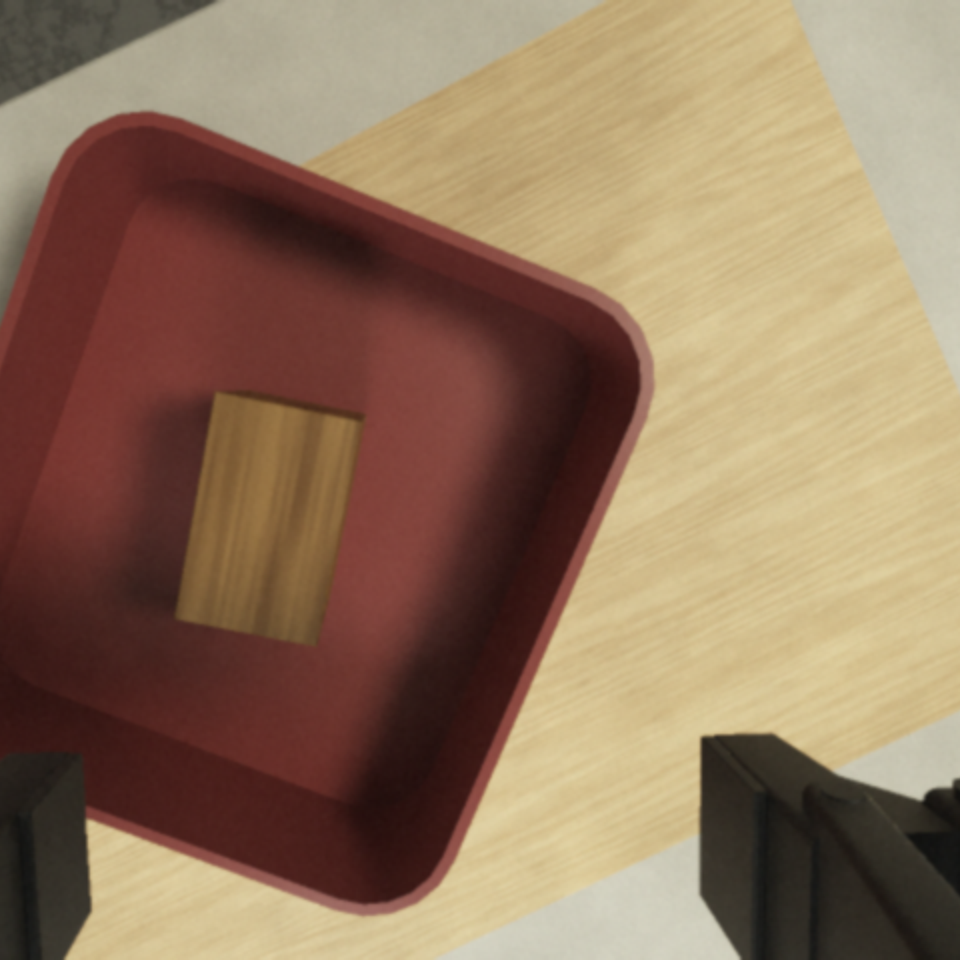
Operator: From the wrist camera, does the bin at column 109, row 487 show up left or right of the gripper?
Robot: That's left.
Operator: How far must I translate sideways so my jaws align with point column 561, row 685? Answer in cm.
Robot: It's 6.0 cm right.
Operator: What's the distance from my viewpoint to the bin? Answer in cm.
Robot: 27.1 cm or so.
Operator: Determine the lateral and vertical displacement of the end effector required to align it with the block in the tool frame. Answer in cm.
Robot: The move is 3.2 cm left and 3.0 cm up.
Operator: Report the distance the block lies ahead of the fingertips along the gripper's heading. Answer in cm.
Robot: Looks like 10.3 cm.
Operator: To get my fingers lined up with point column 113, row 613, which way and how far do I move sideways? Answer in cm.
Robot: 9.2 cm left.
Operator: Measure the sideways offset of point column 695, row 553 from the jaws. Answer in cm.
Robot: Estimate: 10.4 cm right.
